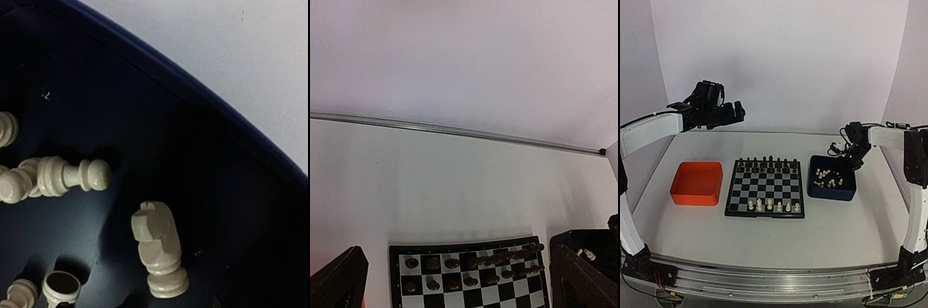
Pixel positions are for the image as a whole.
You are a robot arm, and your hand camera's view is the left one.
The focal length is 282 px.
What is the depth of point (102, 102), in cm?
10.9
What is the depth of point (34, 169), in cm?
10.5
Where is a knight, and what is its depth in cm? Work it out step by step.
Location: (160, 250)
Opposite edges: (138, 255), (180, 243)
Size in pixels = sqrt((180 - 138)^2 + (255 - 243)^2) = 44 px
True size: about 1.7 cm
Distance from the camera = focal length * true size / size in pixels = 282 * 1.7 / 44 = 10.9 cm
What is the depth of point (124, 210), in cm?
11.5
